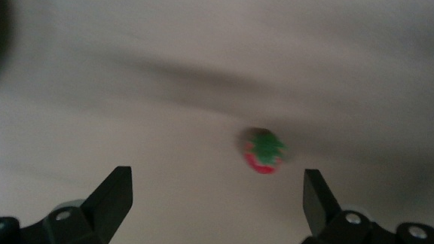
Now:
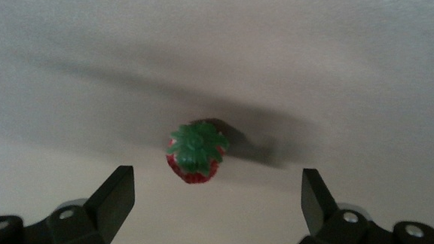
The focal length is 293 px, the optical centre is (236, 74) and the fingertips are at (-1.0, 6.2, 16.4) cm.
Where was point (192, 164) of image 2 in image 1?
[266, 161]
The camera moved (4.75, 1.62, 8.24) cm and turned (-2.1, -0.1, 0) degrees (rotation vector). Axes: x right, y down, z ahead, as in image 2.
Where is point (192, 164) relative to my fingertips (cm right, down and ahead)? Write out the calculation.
Match in image 1: (266, 161)
Lens distortion: small
Without the rotation = (266, 161) rotated by (2.1, 0.1, 0) degrees = (266, 149)
Parallax in x = 266 - 192 = 74 px
Pixels from centre = 266 - 236 = 30 px
Depth = (focal length · move right - pixels from centre · move ahead) / parallax = (293 · 4.75 - 30 · 8.24) / 74 = (1391.75 - 247.2) / 74 = 1144.55 / 74 = 15.5 cm
Right of the camera = (x - centre x) · depth / focal length = (192 - 236) · 15.5 / 293 = -2.3 cm
Down from the camera = (y - centre y) · depth / focal length = (164 - 74) · 15.5 / 293 = 4.8 cm
Offset = (right, down, depth) - fingertips = (-2.3, 4.8, 15.5) - (-1.0, 6.2, 16.4) = (-1.3, -1.4, -0.9) cm
Is that point where the fingertips would close? maybe
